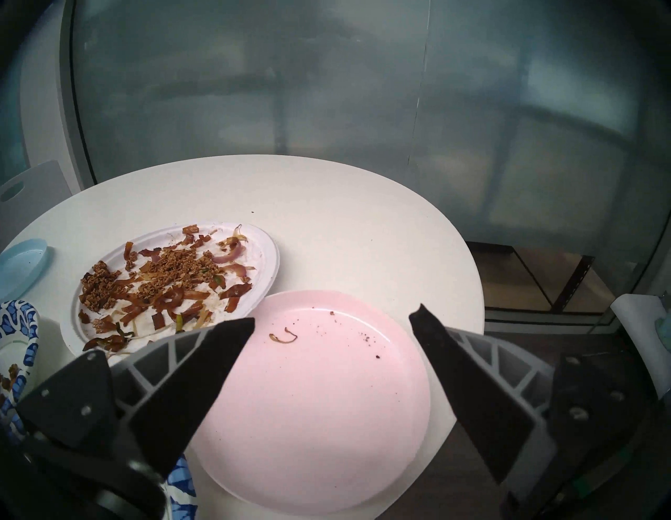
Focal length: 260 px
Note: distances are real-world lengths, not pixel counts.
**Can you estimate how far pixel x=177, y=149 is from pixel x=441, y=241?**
0.996 m.

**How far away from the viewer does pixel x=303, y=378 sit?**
0.205 m.

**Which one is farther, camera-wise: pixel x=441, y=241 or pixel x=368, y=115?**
Pixel x=368, y=115.

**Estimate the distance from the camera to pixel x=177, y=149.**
0.905 m.

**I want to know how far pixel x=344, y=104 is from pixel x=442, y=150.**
0.342 m.

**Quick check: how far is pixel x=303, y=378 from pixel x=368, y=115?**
0.784 m.

